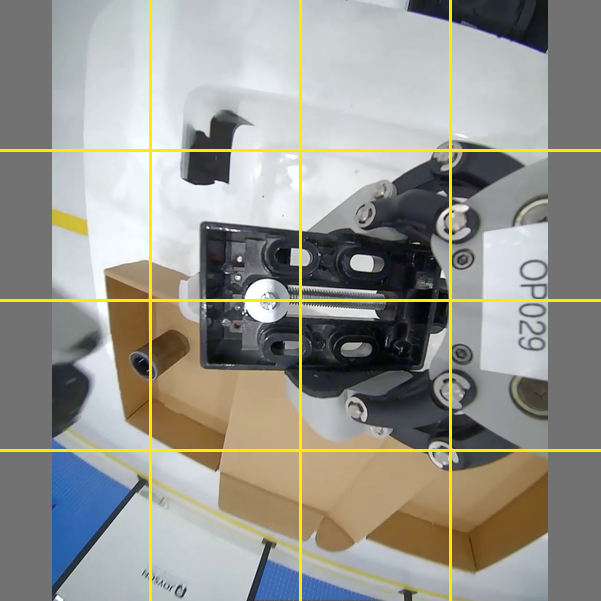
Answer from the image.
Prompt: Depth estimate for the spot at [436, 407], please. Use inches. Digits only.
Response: 2.5

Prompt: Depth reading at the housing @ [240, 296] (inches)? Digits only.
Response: 4.1

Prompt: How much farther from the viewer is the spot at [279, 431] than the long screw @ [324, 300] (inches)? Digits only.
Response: 8.3

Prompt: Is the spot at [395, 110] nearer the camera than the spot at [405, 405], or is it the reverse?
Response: spot at [405, 405]

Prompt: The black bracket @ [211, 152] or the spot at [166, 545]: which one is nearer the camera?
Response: black bracket @ [211, 152]

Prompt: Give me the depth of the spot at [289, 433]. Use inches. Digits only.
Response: 12.3

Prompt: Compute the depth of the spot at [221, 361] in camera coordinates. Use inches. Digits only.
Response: 4.1

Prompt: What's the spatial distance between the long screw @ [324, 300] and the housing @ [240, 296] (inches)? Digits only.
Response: 1.6

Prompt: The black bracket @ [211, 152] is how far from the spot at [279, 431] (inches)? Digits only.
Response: 13.3

